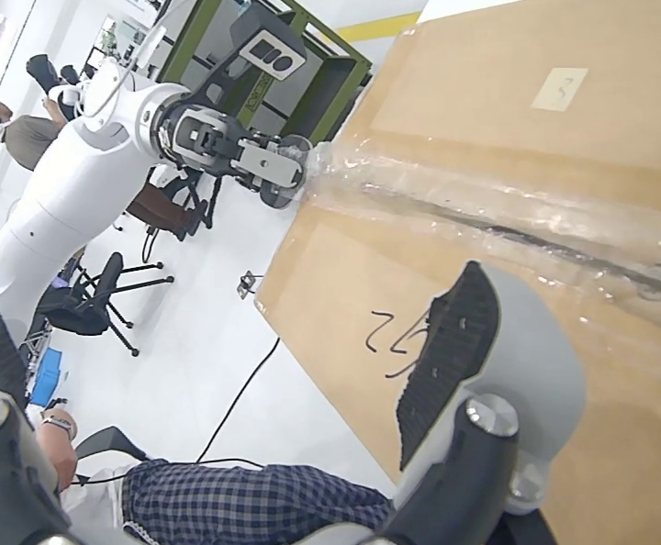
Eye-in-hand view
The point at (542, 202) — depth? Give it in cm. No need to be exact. It's 20 cm away.
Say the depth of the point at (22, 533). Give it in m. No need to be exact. About 0.05 m from the camera.
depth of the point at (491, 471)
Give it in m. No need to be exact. The camera is 0.07 m from the point at (491, 471).
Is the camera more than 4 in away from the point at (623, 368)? yes
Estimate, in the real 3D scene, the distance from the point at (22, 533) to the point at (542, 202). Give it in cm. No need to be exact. About 21 cm apart.
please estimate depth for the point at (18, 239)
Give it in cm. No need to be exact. Approximately 42 cm.
